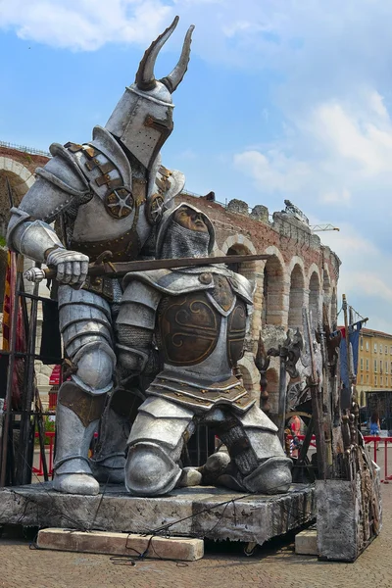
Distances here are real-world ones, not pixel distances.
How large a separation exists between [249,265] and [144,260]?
1692 centimetres

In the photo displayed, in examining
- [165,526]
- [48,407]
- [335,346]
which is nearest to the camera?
[165,526]

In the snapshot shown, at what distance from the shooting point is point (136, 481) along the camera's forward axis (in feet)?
16.1

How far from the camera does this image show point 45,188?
17.9 ft

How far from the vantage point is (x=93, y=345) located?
5297 mm

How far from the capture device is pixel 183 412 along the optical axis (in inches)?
203

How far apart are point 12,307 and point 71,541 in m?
2.35

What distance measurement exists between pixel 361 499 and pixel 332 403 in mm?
1068

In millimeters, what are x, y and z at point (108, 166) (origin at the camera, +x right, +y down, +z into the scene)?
(-616, -898, 5609)

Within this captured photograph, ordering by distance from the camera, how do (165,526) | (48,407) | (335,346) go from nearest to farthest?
(165,526)
(335,346)
(48,407)

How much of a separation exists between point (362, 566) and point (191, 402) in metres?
1.45

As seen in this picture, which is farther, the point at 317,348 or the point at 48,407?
the point at 48,407

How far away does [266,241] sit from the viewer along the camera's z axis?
79.8 ft

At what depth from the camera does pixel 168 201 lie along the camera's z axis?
20.2 feet

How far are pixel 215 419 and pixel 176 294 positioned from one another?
873 millimetres

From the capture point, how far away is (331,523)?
4535 mm

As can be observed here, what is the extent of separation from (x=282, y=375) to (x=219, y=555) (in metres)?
2.05

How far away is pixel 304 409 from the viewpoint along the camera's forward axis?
771 centimetres

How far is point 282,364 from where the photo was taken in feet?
21.2

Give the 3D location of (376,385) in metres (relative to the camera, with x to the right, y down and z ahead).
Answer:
(16.04, 8.13, 70.88)

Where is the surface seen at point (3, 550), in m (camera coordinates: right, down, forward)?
(-1.16, 1.54, 4.81)

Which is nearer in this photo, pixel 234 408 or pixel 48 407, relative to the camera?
pixel 234 408

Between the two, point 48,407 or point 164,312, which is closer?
point 164,312
